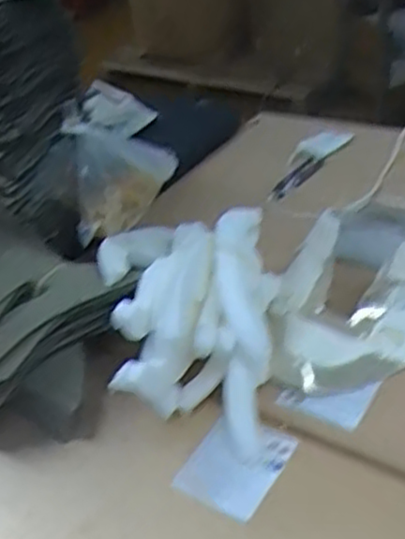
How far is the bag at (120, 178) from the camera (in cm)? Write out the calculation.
Edges: (81, 110), (81, 244)
True size ≈ 13.3 cm
Size in pixels = 244 − 110 = 134 px
Focal length ≈ 720 px
Distance = focal length × true size / size in pixels = 720 × 13.3 / 134 = 71.5 cm
